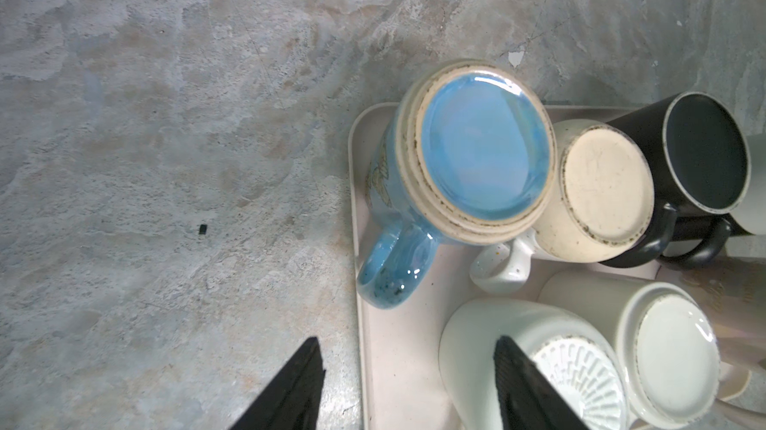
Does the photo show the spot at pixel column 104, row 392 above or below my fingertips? Below
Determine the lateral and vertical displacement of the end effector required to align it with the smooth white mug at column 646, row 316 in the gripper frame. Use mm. Right: 149 mm, then down: 59 mm
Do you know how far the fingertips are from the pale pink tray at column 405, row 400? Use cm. Roughly 15.3 cm
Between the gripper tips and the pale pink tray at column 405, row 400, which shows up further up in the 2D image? The gripper tips
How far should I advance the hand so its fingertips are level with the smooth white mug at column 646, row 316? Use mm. Roughly 63 mm
